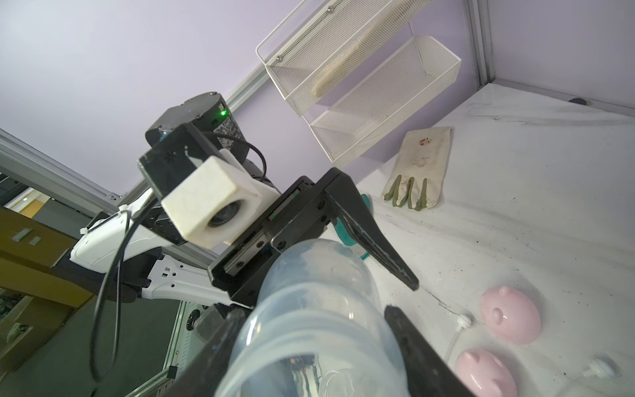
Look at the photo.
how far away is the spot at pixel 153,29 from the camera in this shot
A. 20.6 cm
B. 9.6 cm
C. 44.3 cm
C
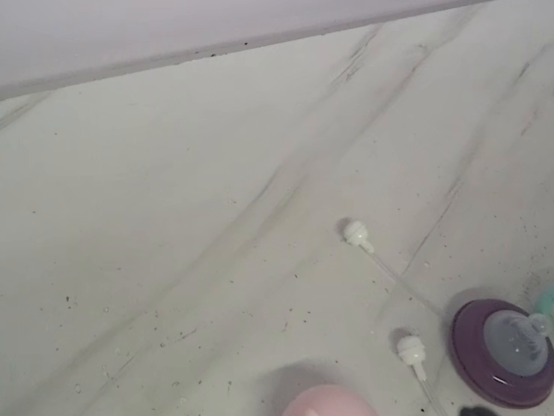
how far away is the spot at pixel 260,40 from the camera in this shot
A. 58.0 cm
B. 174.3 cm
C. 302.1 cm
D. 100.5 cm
A
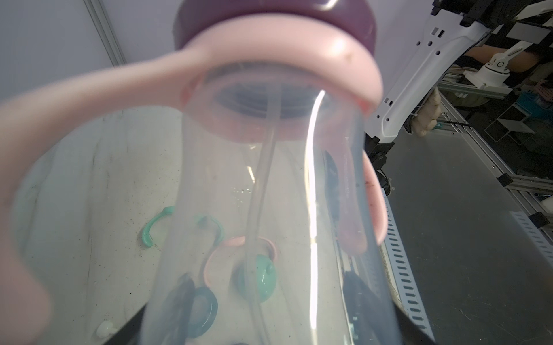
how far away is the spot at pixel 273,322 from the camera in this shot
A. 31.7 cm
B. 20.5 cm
B
